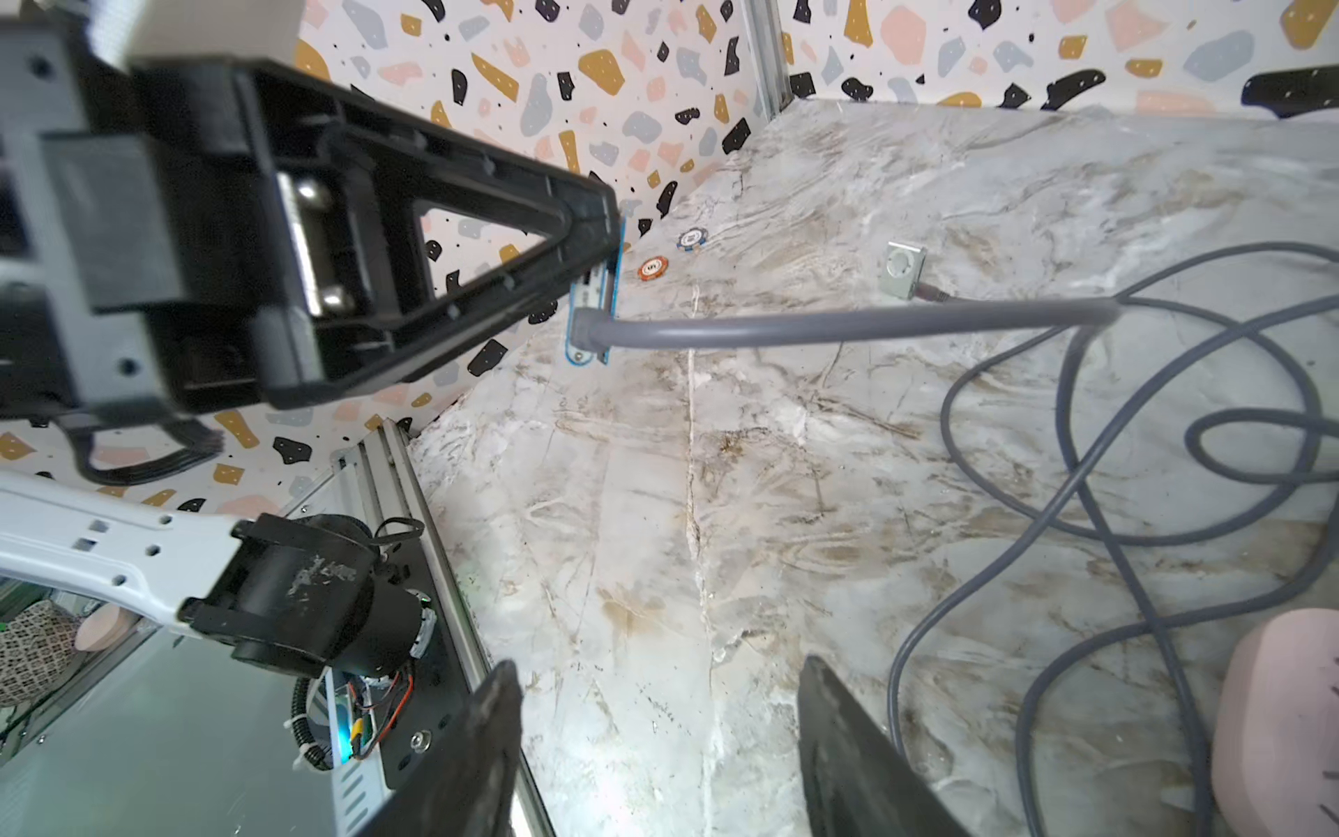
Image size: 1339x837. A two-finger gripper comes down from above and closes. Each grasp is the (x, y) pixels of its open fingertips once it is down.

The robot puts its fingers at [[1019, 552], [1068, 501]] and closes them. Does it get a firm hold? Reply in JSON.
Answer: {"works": false, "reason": "finger_hits_object"}

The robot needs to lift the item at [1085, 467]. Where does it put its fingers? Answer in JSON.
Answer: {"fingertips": [[1040, 480], [1099, 511]]}

